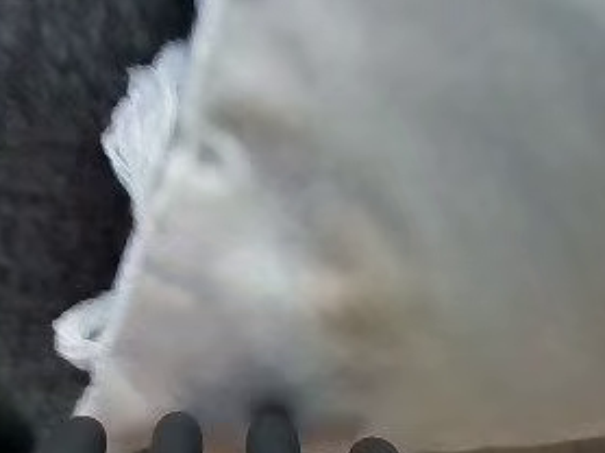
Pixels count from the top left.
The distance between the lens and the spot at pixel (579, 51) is 16.0 centimeters.
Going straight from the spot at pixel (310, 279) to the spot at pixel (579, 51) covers 7.5 centimeters.
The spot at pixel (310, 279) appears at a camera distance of 17.5 centimeters.
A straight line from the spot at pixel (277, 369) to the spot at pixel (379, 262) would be 4.3 centimeters long.
